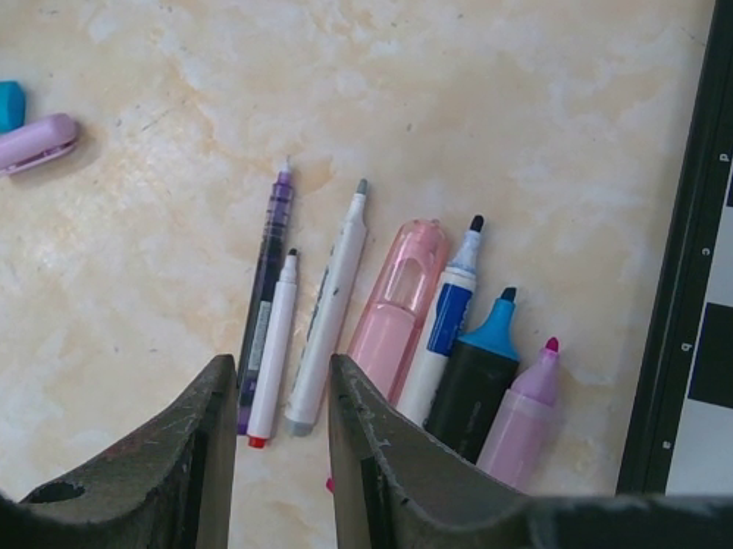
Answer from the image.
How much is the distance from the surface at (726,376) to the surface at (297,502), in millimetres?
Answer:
171 millimetres
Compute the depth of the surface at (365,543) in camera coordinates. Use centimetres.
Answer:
8 centimetres
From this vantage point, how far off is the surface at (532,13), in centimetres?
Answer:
28 centimetres
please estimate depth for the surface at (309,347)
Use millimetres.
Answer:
264 millimetres
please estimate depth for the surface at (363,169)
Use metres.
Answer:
0.28 metres
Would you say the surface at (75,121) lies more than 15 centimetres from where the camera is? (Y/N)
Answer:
Y
